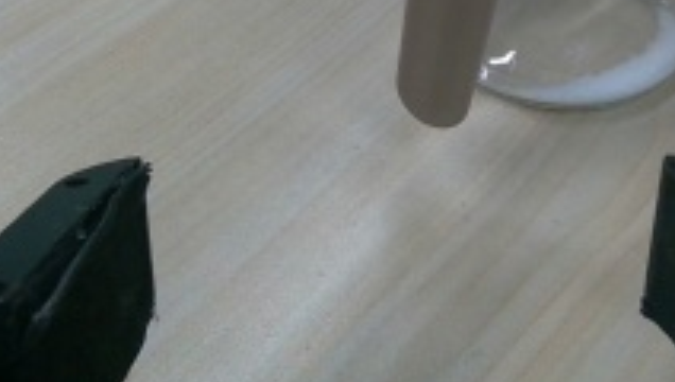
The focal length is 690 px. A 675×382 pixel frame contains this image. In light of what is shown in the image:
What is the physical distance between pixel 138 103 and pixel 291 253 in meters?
0.063

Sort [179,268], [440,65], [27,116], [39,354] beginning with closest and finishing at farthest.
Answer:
[39,354], [440,65], [179,268], [27,116]

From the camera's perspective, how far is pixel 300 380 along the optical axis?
146 millimetres

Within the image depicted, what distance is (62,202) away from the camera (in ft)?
0.281

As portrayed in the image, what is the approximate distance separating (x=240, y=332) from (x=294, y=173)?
0.141 feet

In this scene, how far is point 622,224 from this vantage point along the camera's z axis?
16.6cm

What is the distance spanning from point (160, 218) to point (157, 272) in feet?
0.047

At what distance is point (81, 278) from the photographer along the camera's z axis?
7.7 cm

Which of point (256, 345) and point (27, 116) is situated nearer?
point (256, 345)

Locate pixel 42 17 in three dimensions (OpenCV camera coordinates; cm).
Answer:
(-8.9, -5.3, 20.7)

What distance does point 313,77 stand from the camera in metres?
0.193

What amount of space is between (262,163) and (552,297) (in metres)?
0.077

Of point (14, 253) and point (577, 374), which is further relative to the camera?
point (577, 374)

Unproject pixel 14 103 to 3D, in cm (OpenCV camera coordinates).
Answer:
(-8.8, -2.4, 18.8)

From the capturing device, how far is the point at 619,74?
18.5 cm

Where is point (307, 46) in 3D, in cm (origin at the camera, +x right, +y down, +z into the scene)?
(-0.9, -4.2, 19.9)

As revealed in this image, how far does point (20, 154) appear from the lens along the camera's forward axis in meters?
0.179

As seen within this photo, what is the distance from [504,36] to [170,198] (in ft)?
0.341

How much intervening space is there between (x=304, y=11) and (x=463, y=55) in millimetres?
84

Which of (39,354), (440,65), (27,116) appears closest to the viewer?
(39,354)

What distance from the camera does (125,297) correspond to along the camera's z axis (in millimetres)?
92

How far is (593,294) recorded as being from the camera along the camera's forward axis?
6.13 inches

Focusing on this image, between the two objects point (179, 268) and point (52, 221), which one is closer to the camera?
point (52, 221)
